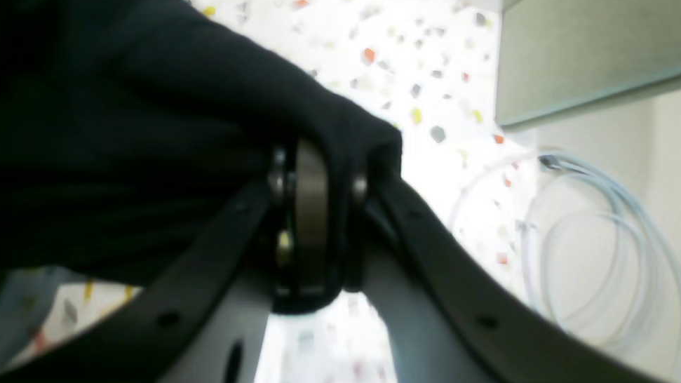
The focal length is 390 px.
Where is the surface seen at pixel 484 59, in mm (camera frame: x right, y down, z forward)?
(124, -114, 334)

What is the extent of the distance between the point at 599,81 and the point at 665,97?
226 mm

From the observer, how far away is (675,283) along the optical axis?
382 millimetres

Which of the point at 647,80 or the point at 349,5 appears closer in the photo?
the point at 647,80

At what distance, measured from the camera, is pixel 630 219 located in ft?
1.214

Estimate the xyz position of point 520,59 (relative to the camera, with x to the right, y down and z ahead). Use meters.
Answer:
(0.145, -0.108, 0.314)

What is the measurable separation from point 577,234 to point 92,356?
38.5 centimetres

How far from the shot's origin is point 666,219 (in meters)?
0.385

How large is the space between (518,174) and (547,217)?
0.151 ft

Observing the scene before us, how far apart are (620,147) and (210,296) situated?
0.428 meters

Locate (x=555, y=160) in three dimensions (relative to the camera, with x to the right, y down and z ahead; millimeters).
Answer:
(191, -28, 348)

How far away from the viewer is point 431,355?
0.221 feet

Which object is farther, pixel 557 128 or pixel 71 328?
pixel 557 128

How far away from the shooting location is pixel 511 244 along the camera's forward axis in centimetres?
32.5

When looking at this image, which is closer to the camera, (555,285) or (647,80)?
(647,80)

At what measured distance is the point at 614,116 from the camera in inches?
14.75

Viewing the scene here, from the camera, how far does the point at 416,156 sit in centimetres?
30.5

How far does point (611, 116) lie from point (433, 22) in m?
0.202

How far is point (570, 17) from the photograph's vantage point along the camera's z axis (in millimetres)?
275

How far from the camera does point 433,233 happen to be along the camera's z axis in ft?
0.258

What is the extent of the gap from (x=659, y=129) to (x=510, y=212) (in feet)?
0.674
